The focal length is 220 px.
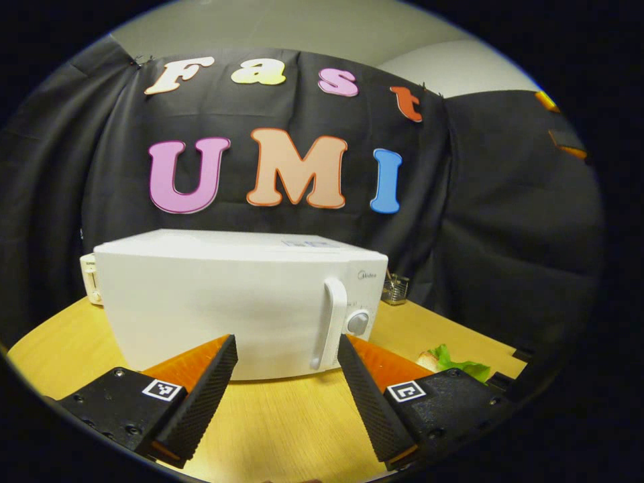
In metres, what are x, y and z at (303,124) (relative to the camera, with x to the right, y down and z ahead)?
(-0.048, -0.478, 0.666)

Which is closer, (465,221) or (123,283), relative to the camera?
(123,283)

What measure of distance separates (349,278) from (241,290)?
138 mm

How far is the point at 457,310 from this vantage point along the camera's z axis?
3.012ft

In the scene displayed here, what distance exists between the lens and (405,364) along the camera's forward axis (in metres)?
0.098

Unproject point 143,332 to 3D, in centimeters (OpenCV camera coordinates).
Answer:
(-21.5, 13.1, 17.3)

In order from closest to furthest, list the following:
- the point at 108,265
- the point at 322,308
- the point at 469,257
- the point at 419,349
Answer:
the point at 108,265 → the point at 322,308 → the point at 419,349 → the point at 469,257

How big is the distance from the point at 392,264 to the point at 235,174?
0.741 meters

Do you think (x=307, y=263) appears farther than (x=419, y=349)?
No

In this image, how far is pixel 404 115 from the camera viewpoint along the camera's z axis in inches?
32.29

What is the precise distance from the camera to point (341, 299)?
241mm

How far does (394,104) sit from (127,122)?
46.31 inches

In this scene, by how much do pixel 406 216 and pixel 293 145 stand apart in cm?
55.4

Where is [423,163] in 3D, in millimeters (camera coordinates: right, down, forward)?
(492, -408, 870)

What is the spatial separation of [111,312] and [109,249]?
0.306 feet

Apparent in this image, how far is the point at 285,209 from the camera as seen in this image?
679 millimetres

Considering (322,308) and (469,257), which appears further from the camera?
(469,257)

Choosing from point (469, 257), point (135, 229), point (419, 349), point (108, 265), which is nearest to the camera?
point (108, 265)

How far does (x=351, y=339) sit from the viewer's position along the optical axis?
0.448 ft

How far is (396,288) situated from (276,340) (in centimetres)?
56.1

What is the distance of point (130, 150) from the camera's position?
47.8 cm

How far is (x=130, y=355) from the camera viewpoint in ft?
0.539

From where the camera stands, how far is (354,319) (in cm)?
28.4
